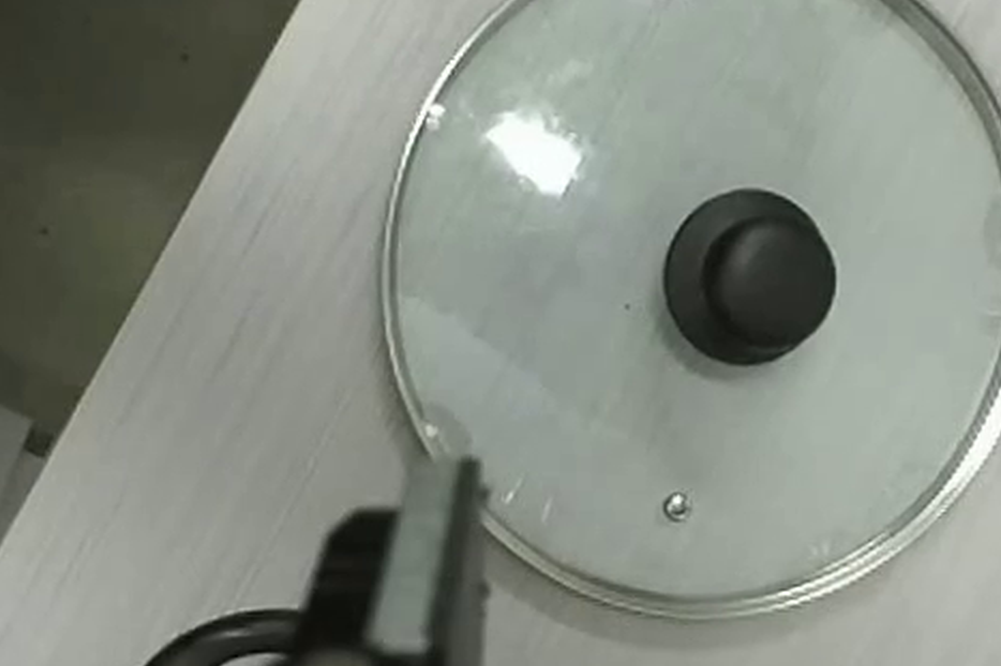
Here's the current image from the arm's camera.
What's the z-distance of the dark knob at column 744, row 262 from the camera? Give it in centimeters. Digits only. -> 53.2
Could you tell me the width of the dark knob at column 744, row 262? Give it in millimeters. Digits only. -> 61
